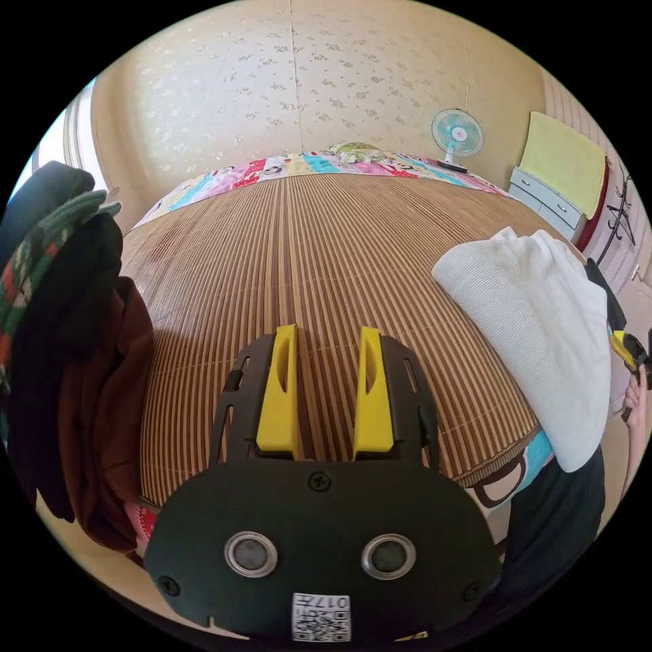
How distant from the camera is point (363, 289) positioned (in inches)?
10.23

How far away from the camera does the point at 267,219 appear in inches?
15.78

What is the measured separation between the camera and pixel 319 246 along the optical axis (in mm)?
323

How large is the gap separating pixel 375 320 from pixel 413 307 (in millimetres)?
60

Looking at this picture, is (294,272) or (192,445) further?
(294,272)

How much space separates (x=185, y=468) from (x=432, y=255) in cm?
47.9

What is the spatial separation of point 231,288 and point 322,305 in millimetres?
149

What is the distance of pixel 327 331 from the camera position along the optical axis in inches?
8.76

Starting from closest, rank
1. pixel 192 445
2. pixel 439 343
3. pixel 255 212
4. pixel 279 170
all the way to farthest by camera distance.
pixel 192 445, pixel 439 343, pixel 255 212, pixel 279 170

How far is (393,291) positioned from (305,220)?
276 mm

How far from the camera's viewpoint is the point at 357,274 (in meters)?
0.28

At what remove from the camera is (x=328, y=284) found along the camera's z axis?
267mm

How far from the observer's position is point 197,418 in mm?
164

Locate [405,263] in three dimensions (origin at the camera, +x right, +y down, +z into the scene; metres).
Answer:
(0.128, -0.117, 0.294)

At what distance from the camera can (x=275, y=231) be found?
362mm

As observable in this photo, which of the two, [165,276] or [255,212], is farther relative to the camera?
[255,212]

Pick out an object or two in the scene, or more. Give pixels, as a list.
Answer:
- white sticker (321,617)

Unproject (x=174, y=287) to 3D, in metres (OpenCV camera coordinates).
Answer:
(-0.293, -0.086, 0.288)
